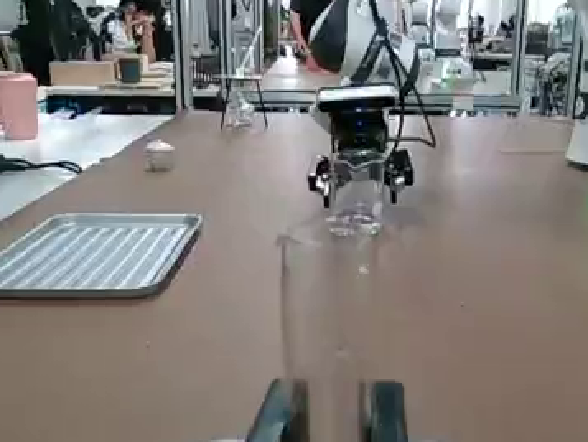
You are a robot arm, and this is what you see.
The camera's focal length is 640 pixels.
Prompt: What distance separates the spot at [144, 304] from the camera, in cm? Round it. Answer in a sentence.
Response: Along the camera's viewing axis, the spot at [144, 304] is 64 centimeters out.

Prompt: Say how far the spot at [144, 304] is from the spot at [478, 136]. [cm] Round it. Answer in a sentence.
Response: A string stretched from the spot at [144, 304] to the spot at [478, 136] would measure 115 centimeters.

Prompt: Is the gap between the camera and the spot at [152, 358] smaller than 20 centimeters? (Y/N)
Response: N.

